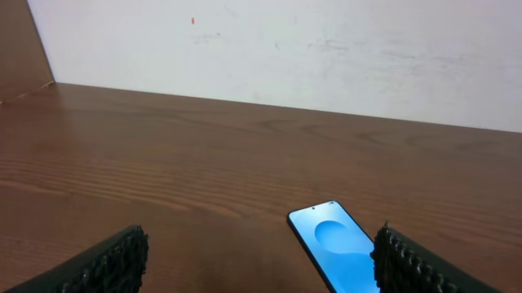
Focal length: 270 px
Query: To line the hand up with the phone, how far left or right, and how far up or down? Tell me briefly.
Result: Jog 3.2 inches right and 5.8 inches down.
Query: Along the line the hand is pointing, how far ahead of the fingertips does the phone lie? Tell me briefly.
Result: Something like 5.6 inches.
